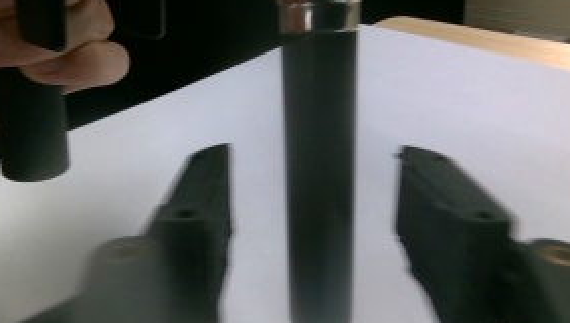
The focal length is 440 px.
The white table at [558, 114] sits 12.6 in from the camera.
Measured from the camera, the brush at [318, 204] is 3.3 in away.
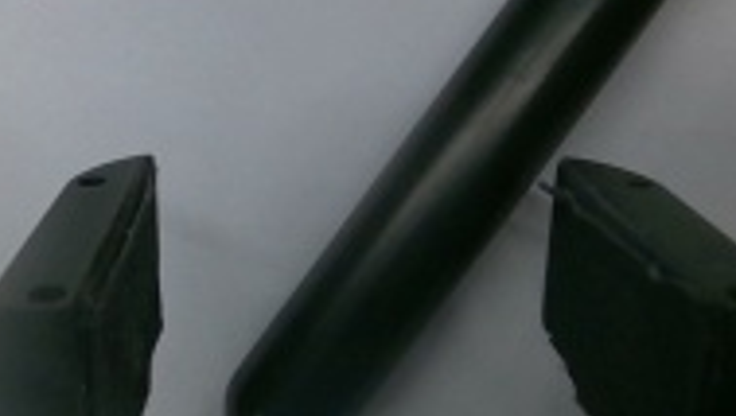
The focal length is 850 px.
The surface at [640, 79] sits 4.7 in from the camera.
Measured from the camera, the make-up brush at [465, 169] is 4.2 in away.
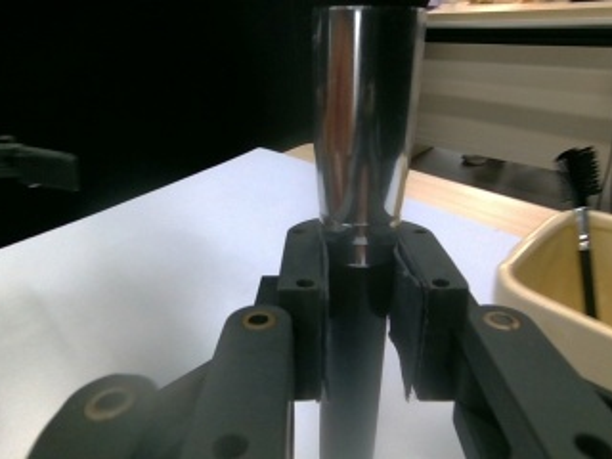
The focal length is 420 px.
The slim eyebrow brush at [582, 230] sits 7.5 in from the camera.
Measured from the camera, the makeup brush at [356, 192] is 3.0 in away.
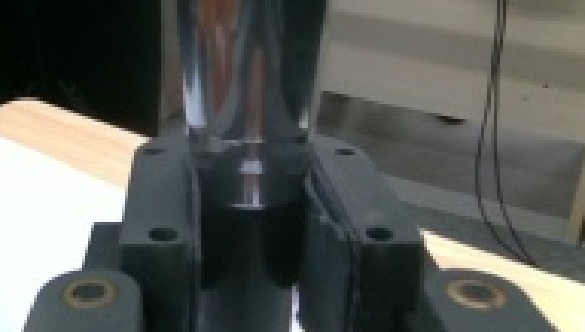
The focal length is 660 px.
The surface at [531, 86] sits 55.8 in from the camera.
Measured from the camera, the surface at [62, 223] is 17.0 in away.
